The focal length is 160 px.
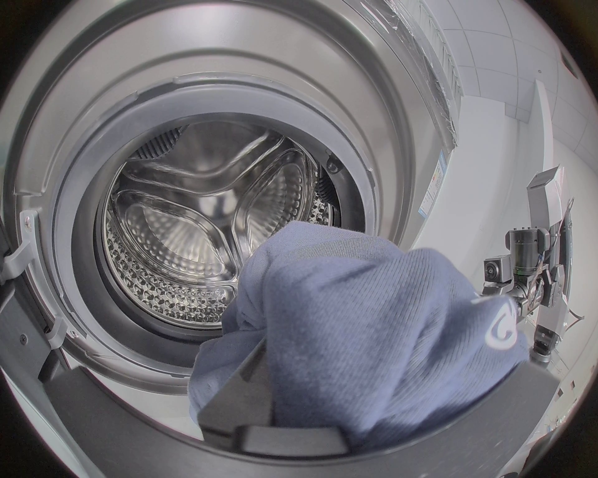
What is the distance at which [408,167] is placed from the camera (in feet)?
0.509

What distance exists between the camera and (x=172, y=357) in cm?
14.2

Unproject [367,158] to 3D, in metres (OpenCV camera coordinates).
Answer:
(0.059, -0.070, 0.124)

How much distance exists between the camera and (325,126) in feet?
0.301

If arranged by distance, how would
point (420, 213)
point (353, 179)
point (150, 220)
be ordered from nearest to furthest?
point (353, 179) < point (420, 213) < point (150, 220)

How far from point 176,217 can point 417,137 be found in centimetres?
45.0

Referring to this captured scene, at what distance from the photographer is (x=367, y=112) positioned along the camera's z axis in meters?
0.103

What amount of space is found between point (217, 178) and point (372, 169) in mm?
311

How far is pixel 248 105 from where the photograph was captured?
6.6 cm

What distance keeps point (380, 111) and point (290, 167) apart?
0.328 m

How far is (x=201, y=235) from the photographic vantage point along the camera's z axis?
35.9 centimetres

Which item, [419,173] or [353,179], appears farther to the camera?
[419,173]

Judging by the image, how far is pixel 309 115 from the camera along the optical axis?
0.275ft

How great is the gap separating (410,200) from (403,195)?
2.2 centimetres

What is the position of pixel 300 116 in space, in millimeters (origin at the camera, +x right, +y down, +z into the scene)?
(1, -73, 82)

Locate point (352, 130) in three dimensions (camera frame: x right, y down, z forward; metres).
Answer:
(0.041, -0.084, 0.108)

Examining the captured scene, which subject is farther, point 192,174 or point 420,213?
point 192,174

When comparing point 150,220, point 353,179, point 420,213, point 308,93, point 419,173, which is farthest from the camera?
point 150,220

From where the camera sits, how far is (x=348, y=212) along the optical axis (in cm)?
18.3

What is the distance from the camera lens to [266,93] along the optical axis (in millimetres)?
67

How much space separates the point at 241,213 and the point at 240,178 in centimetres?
8.5

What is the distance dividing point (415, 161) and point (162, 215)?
0.468 meters

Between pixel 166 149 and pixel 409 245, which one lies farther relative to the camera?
pixel 409 245
